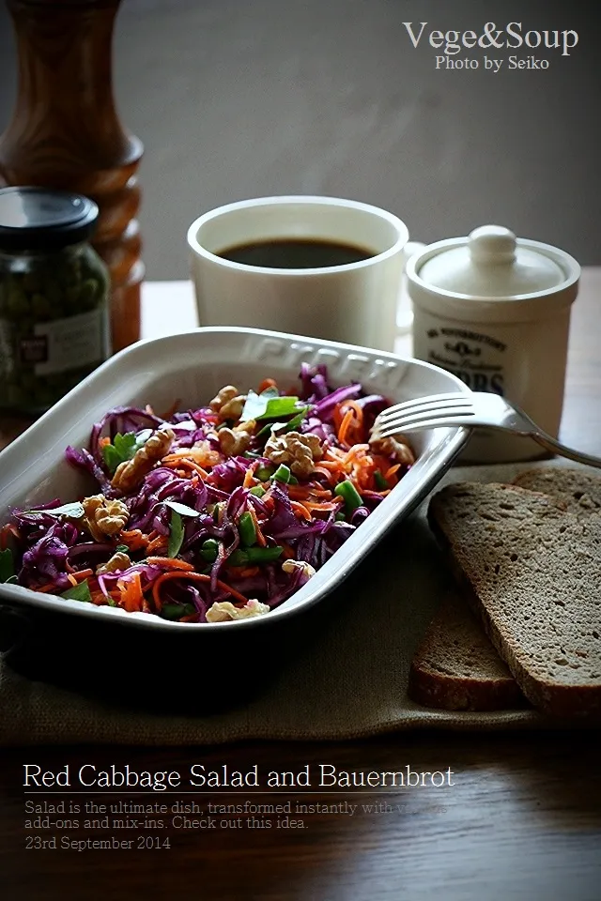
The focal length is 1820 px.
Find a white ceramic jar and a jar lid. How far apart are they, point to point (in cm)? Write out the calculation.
White ceramic jar: pixel (497, 325), depth ≈ 87.6 cm
Jar lid: pixel (490, 267), depth ≈ 89.2 cm
Difference in the image plane ≈ 3.0 cm
Depth difference = 89.2 − 87.6 = 1.6 cm
Straight-line distance = √(difference in the image plane² + depth difference²) = √(3.0² + 1.6²) = 3.4 cm
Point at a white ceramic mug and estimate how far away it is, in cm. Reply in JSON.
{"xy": [302, 290], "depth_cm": 91.1}
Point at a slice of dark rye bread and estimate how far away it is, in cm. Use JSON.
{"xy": [460, 665], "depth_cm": 74.2}
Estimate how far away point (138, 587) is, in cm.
72.5
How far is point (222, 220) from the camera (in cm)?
97.2
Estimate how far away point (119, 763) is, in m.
0.714
